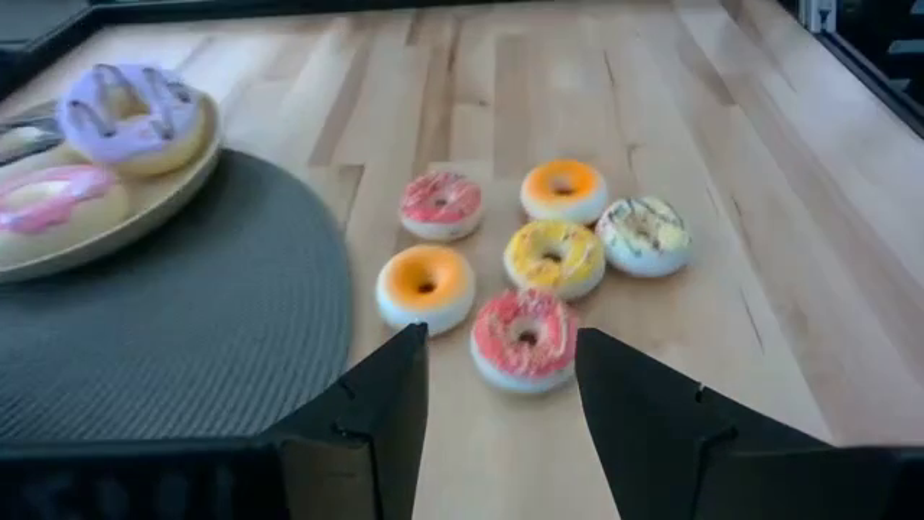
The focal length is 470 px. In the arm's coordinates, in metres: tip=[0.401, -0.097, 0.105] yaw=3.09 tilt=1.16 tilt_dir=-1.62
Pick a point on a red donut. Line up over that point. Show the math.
Red donut: pixel (524, 331)
Spot straight below the gripper: (500, 496)
Error right in the picture ≈ 0.014 m
Error up in the picture ≈ 0.067 m
Picture right, in the arm's axes = (cos(yaw), sin(yaw)) = (cos(3.09), sin(3.09)) = (-0.999, 0.052)
Picture up, in the arm's axes = (-sin(yaw), cos(yaw)) = (-0.052, -0.999)
Move = error right × picture right + error up × picture up = 0.014 × (-0.999, 0.052) + 0.067 × (-0.052, -0.999) = (-0.017, -0.066) m
Target = tip + move = (0.401, -0.097) + (-0.017, -0.066) = (0.384, -0.163) m
Distance to move = √((-0.017)² + (-0.066)²) = 0.068 m
Lined up before moving (within 0.02 m)? 0.068 ≥ 0.02, so no
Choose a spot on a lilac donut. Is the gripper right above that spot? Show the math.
Lilac donut: pixel (130, 110)
Spot straight below the gripper: (500, 496)
Error right in the picture ≈ -0.235 m
Error up in the picture ≈ 0.228 m
Picture right, in the arm's axes = (cos(yaw), sin(yaw)) = (cos(3.09), sin(3.09)) = (-0.999, 0.052)
Picture up, in the arm's axes = (-sin(yaw), cos(yaw)) = (-0.052, -0.999)
Move = error right × picture right + error up × picture up = -0.235 × (-0.999, 0.052) + 0.228 × (-0.052, -0.999) = (0.223, -0.240) m
Target = tip + move = (0.401, -0.097) + (0.223, -0.240) = (0.624, -0.337) m
Distance to move = √(0.223² + (-0.240)²) = 0.328 m
Lined up (within 0.02 m)? 0.328 ≥ 0.02, so no
